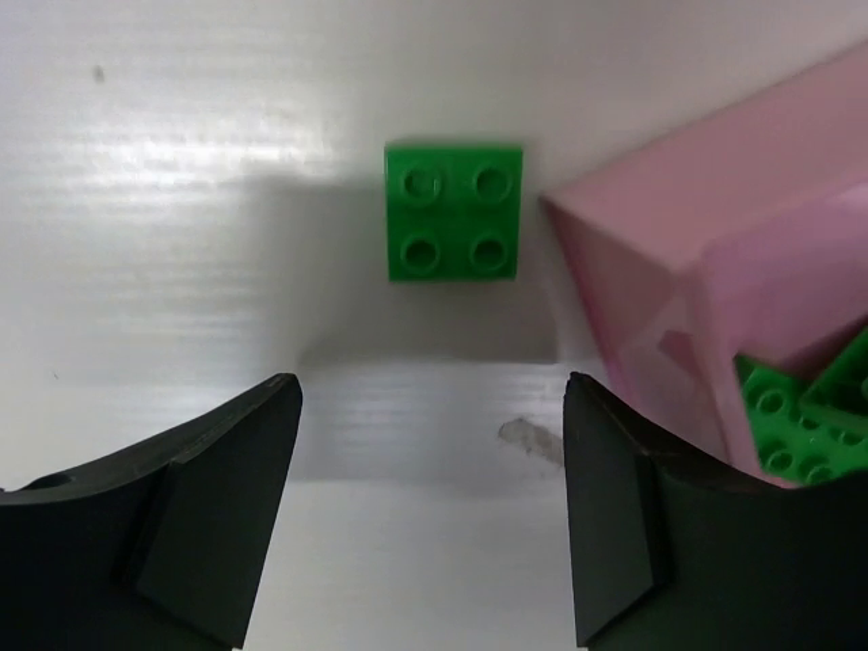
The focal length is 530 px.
Would rotating the camera to the left push the green brick at column 836, row 399 further from the centre of view? Yes.
If the arm adds an item to the right end of the row formed by the dark green lego at column 453, row 197 and the green brick at column 836, row 399, which one does it go next to, the green brick at column 836, row 399 or the dark green lego at column 453, row 197? The green brick.
